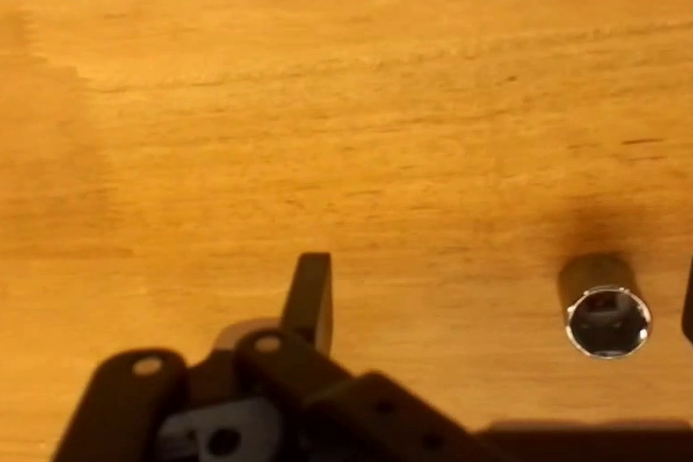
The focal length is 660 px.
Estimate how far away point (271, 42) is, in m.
0.229
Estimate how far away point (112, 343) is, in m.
0.280
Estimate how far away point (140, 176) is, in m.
0.253
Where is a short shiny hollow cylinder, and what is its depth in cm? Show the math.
Position in the image: (604, 306)
Endpoints: (596, 254), (614, 358)
Span in pixels = √((614 − 596)² + (358 − 254)²) = 106 px
Actual span ≈ 3.7 cm
Distance from the camera = focal length × actual span / span in pixels = 660 × 3.7 / 106 = 23.0 cm
